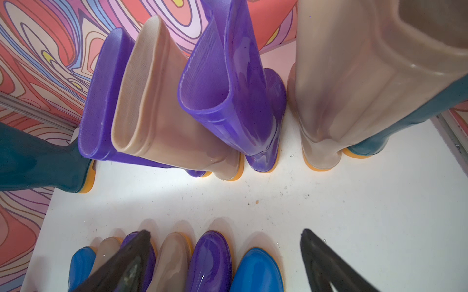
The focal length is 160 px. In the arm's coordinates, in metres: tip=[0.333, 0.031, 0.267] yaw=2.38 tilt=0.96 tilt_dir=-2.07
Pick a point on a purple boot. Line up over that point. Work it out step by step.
Purple boot: pixel (233, 94)
Where the gripper would land: (273, 233)
Offset right in the picture ≈ 0.010 m (as if seen from straight overhead; perspective puts the point's pixel left of the landing spot)
Offset up in the picture ≈ 0.083 m
Picture right, in the arm's axes = (cos(yaw), sin(yaw)) = (cos(2.38), sin(2.38)) = (-0.724, 0.690)
Picture up, in the arm's axes = (-sin(yaw), cos(yaw)) = (-0.690, -0.724)
Move = offset right × picture right + offset up × picture up = 0.010 × (-0.724, 0.690) + 0.083 × (-0.690, -0.724) = (-0.065, -0.053) m
Goal = tip + move = (0.333, 0.031) + (-0.065, -0.053) = (0.268, -0.022) m
Length of the move = √((-0.065)² + (-0.053)²) = 0.084 m
Lined up before moving (within 0.02 m)? 0.084 ≥ 0.02, so no
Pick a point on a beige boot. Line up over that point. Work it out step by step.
Beige boot: pixel (156, 133)
Where the gripper would land: (273, 233)
Offset right in the picture ≈ -0.074 m
Offset up in the picture ≈ 0.082 m
Picture right, in the arm's axes = (cos(yaw), sin(yaw)) = (cos(2.38), sin(2.38)) = (-0.724, 0.690)
Picture up, in the arm's axes = (-sin(yaw), cos(yaw)) = (-0.690, -0.724)
Move = offset right × picture right + offset up × picture up = -0.074 × (-0.724, 0.690) + 0.082 × (-0.690, -0.724) = (-0.003, -0.110) m
Goal = tip + move = (0.333, 0.031) + (-0.003, -0.110) = (0.330, -0.079) m
Length of the move = √((-0.003)² + (-0.110)²) = 0.110 m
Lined up before moving (within 0.02 m)? 0.110 ≥ 0.02, so no
